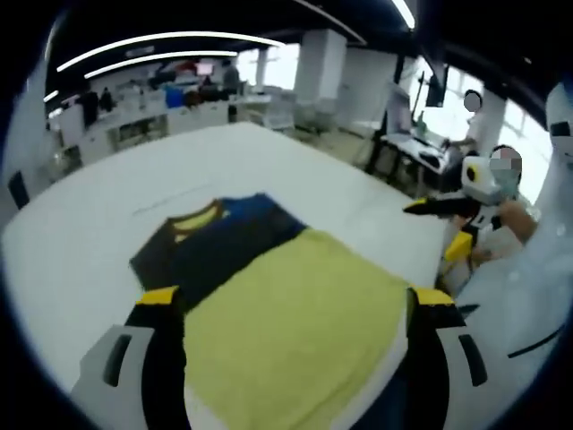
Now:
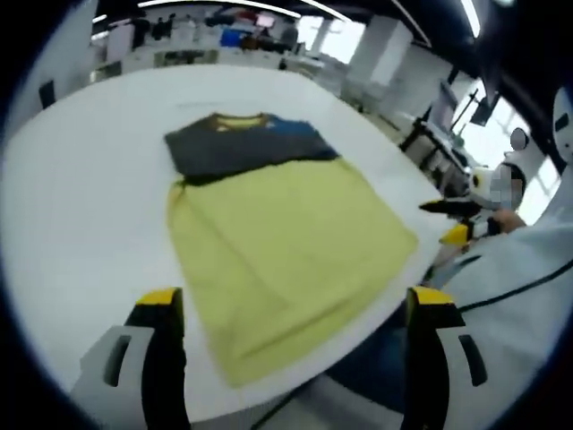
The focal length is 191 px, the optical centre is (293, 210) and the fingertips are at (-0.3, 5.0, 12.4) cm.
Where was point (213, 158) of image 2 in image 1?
[181, 280]
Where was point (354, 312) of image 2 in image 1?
[359, 383]
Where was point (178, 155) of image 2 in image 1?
[147, 284]
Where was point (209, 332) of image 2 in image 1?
out of view
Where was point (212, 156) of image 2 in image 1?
[179, 278]
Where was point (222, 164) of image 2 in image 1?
[191, 287]
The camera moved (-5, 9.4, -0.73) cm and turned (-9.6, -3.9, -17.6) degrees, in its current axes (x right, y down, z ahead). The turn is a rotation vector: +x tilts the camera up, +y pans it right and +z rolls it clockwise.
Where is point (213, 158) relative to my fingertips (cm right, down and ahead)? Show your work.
In image 1: (181, 280)
Lens distortion: too large to triangulate
Depth ~ 27.2 cm
Right of the camera ~ -12.5 cm
Down from the camera ~ -8.1 cm
Offset = (right, down, depth) - fingertips = (-12.5, -8.1, 27.2) - (-0.3, 5.0, 12.4) = (-12.2, -13.1, 14.8) cm
If I closed now, would that point be between the fingertips? no
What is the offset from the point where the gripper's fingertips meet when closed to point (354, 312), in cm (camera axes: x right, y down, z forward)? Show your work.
In image 1: (359, 383)
Lens distortion: too large to triangulate
Depth ~ 19.8 cm
Right of the camera ~ 7.3 cm
Down from the camera ~ 12.3 cm
Offset = (right, down, depth) - fingertips = (7.3, 12.3, 19.8) - (-0.3, 5.0, 12.4) = (7.6, 7.3, 7.4) cm
If I closed now, would that point be between the fingertips? no
